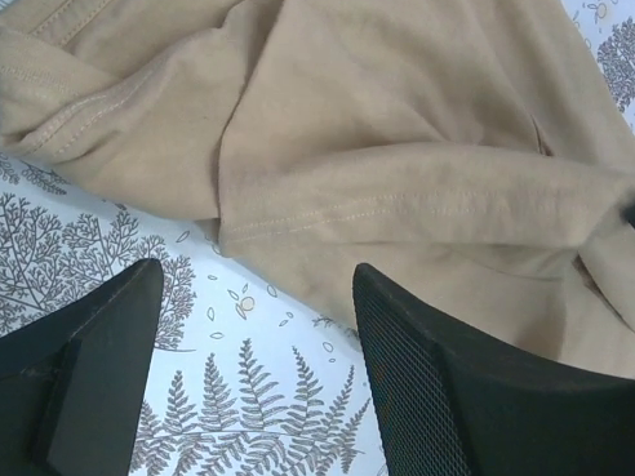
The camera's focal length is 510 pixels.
Q1. How deep is the tan shirt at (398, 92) relative to the fingertips, in the gripper's pointing direction in millimetres? No need to be exact.
A1. About 130 mm, forward only.

Q2. Identify whether the tan shirt is left or right of the gripper in the image.
A2. Pretty sure it's right.

